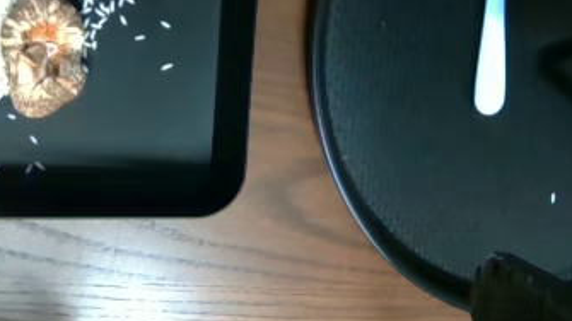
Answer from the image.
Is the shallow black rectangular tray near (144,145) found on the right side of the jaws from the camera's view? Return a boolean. false
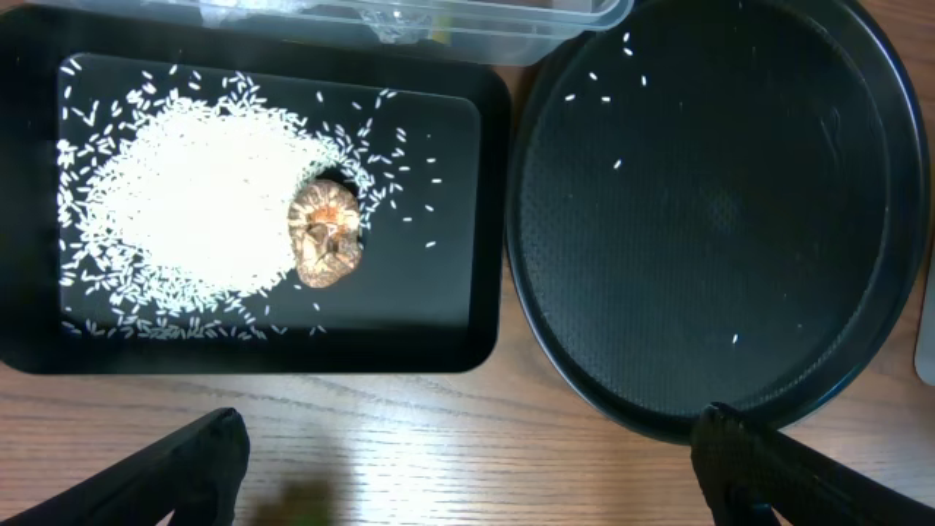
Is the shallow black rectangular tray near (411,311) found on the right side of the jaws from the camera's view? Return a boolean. false
